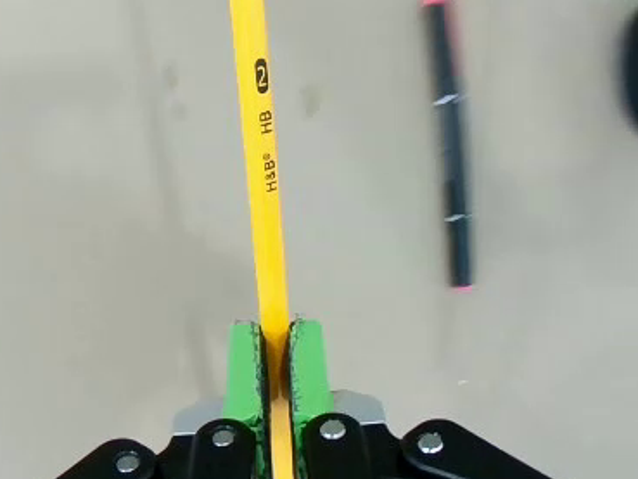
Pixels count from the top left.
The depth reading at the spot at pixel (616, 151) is 302 millimetres.
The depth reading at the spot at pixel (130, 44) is 236 millimetres.
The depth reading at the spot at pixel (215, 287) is 262 millimetres.
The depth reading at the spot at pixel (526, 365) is 308 millimetres.
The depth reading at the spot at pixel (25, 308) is 243 millimetres.
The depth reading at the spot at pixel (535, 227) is 295 millimetres.
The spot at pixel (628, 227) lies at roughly 311 millimetres from the camera.
